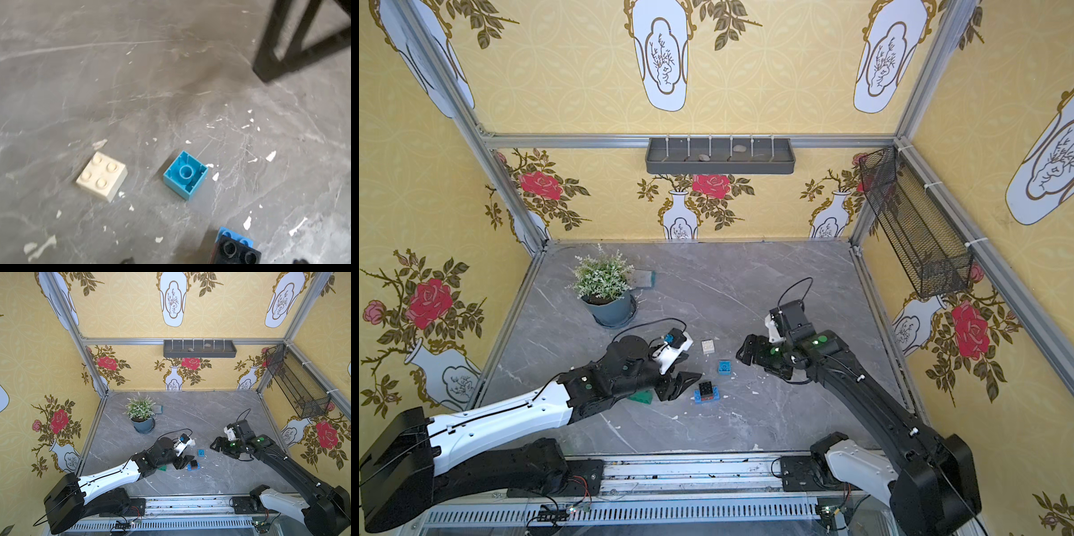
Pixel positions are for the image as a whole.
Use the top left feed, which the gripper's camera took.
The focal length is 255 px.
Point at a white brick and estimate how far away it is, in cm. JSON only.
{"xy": [100, 177], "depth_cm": 23.3}
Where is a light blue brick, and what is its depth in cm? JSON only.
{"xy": [185, 175], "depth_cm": 25.3}
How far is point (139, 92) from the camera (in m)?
0.312
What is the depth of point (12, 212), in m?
0.225
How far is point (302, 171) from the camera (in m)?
0.289
